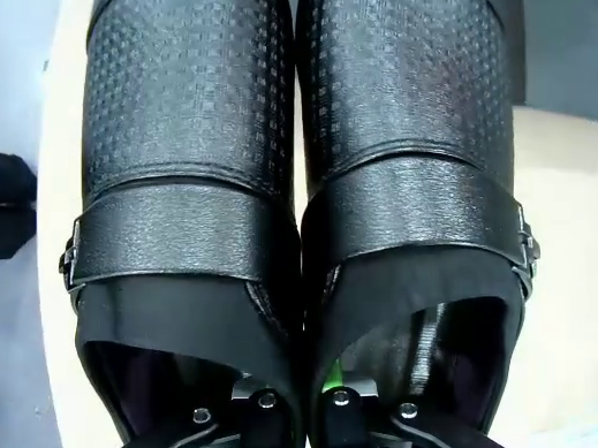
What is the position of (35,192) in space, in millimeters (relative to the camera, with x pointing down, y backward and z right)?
(-117, -1285, -940)

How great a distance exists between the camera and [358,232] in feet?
0.34

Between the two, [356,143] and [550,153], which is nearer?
[356,143]

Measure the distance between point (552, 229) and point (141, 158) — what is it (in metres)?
0.47

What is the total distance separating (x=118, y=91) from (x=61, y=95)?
0.35 m

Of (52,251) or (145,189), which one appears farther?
(52,251)

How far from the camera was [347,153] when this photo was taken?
0.11m

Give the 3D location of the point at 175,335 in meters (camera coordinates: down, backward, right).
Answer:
(0.025, -0.089, -0.028)

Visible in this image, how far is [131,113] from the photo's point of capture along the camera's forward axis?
10.7 cm

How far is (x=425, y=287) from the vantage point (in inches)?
3.68

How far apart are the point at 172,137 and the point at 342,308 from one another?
0.06 metres

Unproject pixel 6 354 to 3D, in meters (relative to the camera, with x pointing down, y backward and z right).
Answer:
(0.472, -1.232, -1.090)

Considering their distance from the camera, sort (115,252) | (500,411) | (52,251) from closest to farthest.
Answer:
(115,252)
(52,251)
(500,411)

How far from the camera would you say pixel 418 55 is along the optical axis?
107 millimetres

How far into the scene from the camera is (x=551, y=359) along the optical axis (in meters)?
0.43

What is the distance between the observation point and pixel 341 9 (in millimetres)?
113

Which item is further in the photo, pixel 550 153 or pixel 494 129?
pixel 550 153

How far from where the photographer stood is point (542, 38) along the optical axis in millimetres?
347

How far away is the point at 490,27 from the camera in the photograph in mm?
114

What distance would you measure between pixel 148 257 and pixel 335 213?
0.162 ft

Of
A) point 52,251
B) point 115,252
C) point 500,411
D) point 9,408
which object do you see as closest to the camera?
point 115,252

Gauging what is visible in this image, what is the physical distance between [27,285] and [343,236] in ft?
4.96

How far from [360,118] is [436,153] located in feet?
0.07
